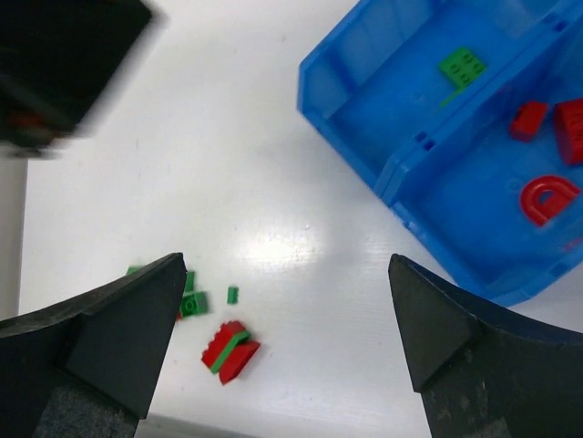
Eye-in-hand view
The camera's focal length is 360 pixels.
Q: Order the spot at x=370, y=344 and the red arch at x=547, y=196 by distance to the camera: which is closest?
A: The red arch at x=547, y=196.
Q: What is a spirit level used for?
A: It is used to check whether a surface is perfectly horizontal or vertical.
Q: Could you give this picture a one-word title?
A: Sorting
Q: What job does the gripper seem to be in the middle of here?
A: Sorting toy bricks into bins
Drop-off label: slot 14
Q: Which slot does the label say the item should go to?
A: The label says it should go to slot 14.
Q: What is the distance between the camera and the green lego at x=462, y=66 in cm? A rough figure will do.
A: 40 centimeters.
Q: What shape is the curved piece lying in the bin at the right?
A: An arch, like a U
